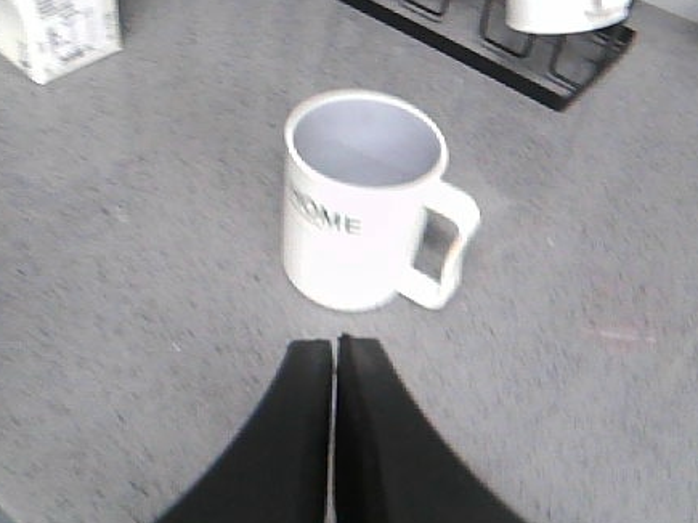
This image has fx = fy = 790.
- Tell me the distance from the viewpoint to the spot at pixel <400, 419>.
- 8.8 cm
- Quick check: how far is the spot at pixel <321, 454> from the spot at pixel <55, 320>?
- 37.0 cm
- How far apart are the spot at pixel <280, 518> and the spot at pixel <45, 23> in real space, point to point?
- 52.5 cm
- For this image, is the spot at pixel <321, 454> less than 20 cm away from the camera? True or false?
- True
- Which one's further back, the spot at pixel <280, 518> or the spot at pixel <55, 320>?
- The spot at pixel <55, 320>
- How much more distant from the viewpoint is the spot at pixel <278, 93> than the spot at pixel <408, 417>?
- 47.9 cm
